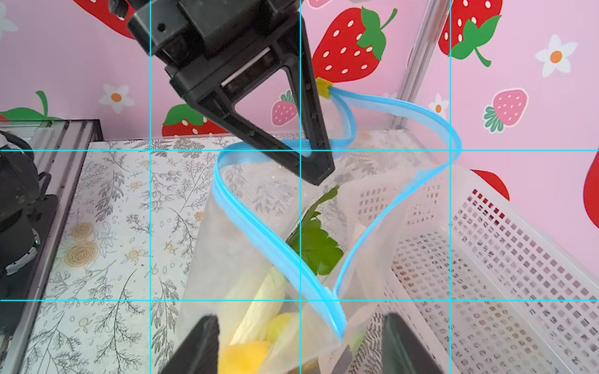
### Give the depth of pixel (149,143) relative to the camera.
Roughly 64.8 cm from the viewpoint.

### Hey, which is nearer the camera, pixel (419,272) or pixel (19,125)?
It looks like pixel (419,272) is nearer.

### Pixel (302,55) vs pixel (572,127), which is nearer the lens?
The closer one is pixel (302,55).

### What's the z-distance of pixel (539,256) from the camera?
The camera is 47.6 cm from pixel (539,256).

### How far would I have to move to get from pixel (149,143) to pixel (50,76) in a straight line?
20.4 cm

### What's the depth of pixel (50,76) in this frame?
Estimated at 59.4 cm.

